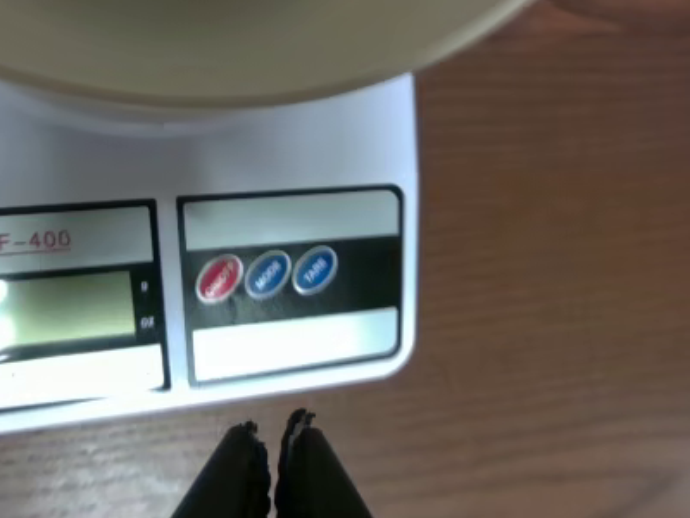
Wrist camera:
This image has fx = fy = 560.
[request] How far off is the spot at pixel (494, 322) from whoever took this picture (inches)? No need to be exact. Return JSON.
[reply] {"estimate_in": 8}
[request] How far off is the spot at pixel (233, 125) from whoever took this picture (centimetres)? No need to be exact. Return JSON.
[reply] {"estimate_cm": 15}
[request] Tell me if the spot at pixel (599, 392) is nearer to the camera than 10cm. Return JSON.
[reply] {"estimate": false}
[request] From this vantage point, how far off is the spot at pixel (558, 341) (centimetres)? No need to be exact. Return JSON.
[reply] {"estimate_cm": 23}
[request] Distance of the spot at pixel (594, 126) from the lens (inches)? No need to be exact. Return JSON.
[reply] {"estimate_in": 9}
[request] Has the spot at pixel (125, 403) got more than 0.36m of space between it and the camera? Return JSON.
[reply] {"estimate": false}
